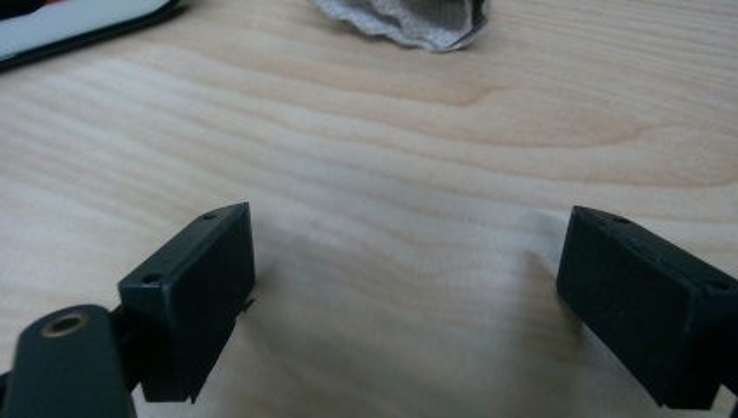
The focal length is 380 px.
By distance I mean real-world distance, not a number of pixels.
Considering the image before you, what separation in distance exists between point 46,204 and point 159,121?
4.1 centimetres

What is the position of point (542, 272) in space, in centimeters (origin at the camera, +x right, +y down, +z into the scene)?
(4.7, 1.7, 10.2)

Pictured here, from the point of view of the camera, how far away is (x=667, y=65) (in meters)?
0.138

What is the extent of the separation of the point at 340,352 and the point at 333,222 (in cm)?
3.6

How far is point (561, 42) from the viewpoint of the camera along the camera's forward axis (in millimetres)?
144

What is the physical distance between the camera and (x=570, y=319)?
0.317 ft

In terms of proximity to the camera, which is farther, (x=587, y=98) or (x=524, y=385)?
(x=587, y=98)

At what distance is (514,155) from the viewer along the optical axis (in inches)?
4.73

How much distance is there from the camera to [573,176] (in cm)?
11.6

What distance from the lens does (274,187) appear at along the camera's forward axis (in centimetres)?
11.5

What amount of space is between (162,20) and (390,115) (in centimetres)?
10.4

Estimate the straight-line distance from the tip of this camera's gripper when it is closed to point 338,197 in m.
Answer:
0.020

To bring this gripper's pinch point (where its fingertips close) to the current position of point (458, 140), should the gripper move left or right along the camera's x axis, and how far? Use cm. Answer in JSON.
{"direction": "right", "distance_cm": 2.0}

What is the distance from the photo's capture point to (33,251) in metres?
0.106

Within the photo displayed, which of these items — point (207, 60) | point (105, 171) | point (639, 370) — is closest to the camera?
point (639, 370)

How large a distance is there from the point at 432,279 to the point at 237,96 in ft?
0.299

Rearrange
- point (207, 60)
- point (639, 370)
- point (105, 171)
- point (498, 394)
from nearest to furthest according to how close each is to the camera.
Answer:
point (639, 370), point (498, 394), point (105, 171), point (207, 60)

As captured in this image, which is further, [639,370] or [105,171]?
[105,171]

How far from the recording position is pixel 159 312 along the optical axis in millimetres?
55

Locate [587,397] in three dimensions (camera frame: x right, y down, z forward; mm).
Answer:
(52, 45, 88)

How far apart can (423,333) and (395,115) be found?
7.1cm

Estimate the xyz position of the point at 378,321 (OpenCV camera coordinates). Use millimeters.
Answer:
(3, 29, 96)

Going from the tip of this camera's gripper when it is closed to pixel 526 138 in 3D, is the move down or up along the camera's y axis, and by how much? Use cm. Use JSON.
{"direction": "up", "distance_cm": 2.9}

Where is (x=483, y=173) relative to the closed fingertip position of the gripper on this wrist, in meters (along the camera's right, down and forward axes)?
(0.027, -0.017, 0.005)

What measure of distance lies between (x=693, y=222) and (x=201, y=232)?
5.14 inches

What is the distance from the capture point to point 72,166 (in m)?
0.119
